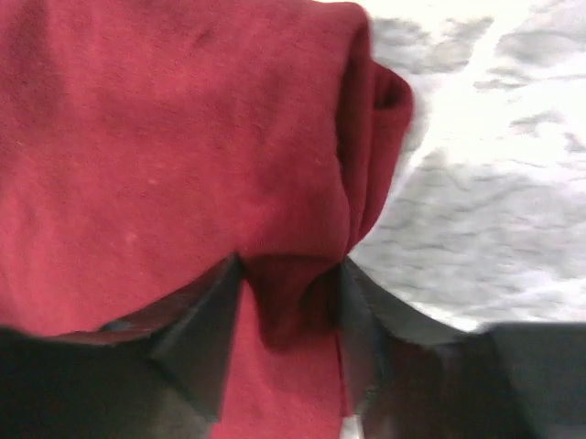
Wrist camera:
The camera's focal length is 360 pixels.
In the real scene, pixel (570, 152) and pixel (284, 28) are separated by 9.3 cm, point to point.
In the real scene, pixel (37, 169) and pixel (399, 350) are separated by 18.0 cm, point to point.
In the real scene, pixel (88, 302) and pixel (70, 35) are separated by 13.0 cm, point to point.
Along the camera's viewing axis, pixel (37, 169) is 16.4 cm out.
